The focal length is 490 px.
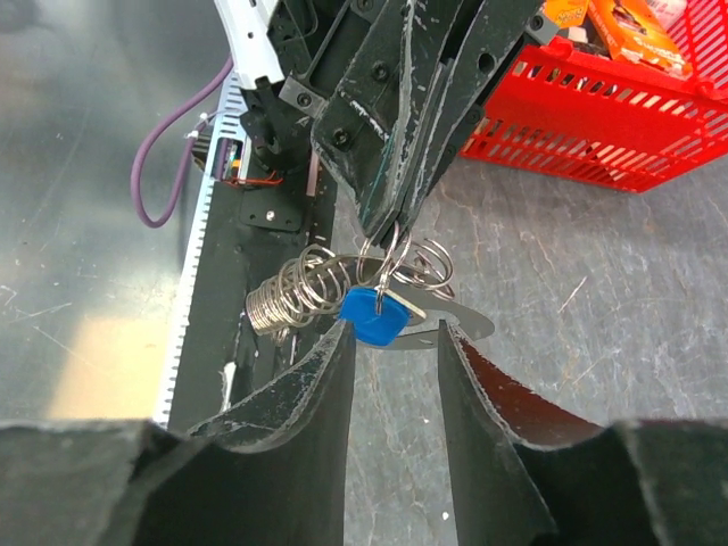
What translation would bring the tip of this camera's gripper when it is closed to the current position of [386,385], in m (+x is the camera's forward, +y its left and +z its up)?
(0.392, -0.016, -0.106)

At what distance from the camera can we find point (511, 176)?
2.121 ft

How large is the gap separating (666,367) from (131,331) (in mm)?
632

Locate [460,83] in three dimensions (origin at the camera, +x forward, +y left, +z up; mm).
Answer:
(170, -34, 66)

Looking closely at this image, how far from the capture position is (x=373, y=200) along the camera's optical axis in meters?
0.15

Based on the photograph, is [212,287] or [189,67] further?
[189,67]

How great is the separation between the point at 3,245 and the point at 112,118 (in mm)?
178

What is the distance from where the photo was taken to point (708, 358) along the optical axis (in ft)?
2.00

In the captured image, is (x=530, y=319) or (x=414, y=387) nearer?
(x=414, y=387)

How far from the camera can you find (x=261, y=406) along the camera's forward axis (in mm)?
86

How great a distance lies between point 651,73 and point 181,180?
0.49 metres

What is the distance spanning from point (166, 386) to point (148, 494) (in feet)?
1.69

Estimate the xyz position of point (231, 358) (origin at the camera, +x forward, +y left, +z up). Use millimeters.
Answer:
(523, 137, -90)

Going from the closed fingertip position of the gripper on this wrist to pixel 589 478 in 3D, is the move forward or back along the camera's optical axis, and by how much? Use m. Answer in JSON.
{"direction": "back", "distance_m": 0.113}

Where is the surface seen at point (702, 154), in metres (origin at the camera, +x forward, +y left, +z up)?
(0.534, -0.392, 0.138)

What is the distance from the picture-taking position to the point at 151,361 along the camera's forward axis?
511 mm

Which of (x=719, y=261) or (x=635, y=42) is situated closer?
(x=635, y=42)

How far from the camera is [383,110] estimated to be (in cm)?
19.2

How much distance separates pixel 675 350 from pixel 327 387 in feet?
2.17

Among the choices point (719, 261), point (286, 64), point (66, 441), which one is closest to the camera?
point (66, 441)

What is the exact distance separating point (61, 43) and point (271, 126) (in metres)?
0.33

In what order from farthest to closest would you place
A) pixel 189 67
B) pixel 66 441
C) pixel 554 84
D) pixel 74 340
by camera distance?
pixel 189 67
pixel 74 340
pixel 554 84
pixel 66 441

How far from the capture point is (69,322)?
0.51 m

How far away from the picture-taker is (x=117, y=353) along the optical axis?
509 millimetres

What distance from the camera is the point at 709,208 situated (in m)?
0.69

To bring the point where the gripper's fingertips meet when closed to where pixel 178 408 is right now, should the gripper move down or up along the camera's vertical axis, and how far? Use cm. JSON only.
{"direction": "down", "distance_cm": 11.7}

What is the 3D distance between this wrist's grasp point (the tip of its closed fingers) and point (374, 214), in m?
0.04
